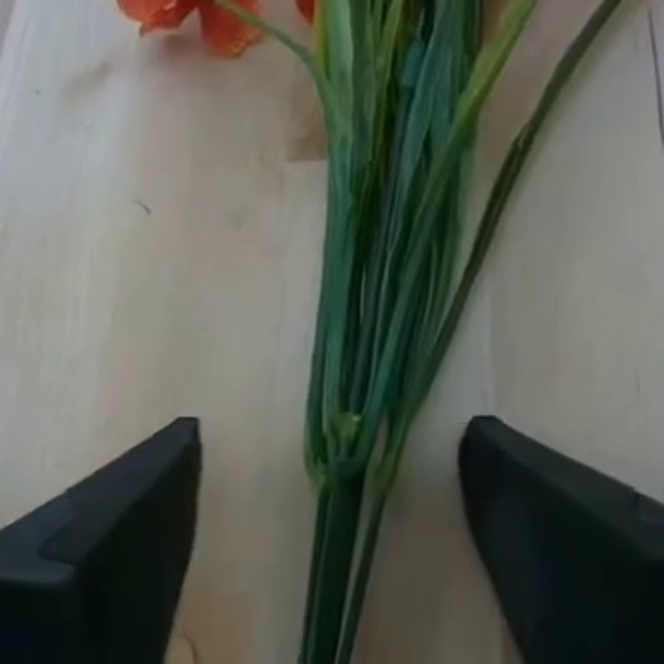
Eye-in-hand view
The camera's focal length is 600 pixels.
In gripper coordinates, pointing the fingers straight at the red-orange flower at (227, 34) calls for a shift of 2.2 cm left and 7.6 cm up.
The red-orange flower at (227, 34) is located 10.4 cm from the end effector's fingertips.
